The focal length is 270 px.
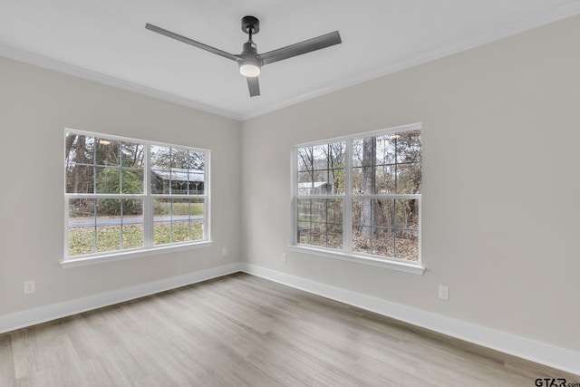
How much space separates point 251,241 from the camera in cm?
449

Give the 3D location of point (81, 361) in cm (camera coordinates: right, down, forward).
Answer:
(-165, 133, 210)

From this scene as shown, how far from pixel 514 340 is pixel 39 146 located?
4803 millimetres

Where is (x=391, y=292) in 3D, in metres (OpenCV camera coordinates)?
(1.11, 1.07, 2.88)

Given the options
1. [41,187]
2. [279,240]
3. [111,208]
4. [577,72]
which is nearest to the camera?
[577,72]

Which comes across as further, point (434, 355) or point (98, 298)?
point (98, 298)

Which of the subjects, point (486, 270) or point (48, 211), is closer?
point (486, 270)

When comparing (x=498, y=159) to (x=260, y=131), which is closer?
(x=498, y=159)

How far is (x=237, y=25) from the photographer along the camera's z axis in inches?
86.9

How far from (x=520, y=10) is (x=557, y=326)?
8.01 feet

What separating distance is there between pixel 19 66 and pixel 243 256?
11.9ft

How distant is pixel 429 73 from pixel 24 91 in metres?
4.07

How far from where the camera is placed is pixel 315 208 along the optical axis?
3746 millimetres

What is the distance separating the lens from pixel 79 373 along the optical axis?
195 centimetres

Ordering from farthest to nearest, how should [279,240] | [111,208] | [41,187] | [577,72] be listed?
[279,240] → [111,208] → [41,187] → [577,72]

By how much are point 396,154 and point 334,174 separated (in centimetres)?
84

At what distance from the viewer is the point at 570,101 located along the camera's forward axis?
2.00 m

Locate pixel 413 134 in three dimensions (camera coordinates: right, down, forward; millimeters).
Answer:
(1330, -633, 2854)

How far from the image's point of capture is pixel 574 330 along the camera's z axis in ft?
6.50

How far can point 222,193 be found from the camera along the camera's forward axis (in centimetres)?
441

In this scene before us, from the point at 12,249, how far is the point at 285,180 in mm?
3088

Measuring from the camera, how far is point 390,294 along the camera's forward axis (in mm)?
2896

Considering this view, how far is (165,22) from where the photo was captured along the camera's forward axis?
216 cm
